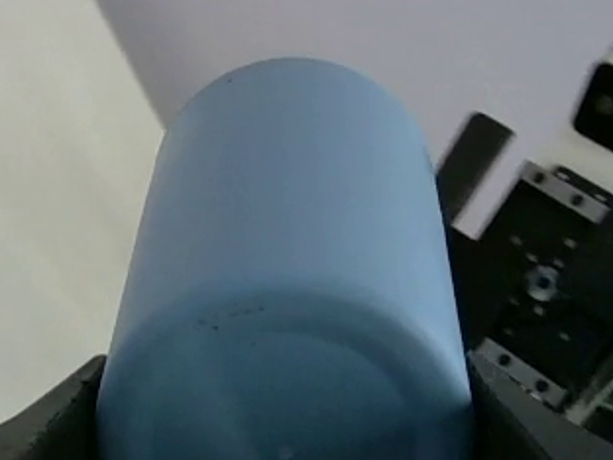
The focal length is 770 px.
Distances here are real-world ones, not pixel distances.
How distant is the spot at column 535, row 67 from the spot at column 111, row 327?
488 mm
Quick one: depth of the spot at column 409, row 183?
146 mm
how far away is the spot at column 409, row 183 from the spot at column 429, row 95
709 mm
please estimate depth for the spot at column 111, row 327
671 mm
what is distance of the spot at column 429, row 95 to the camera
833 mm
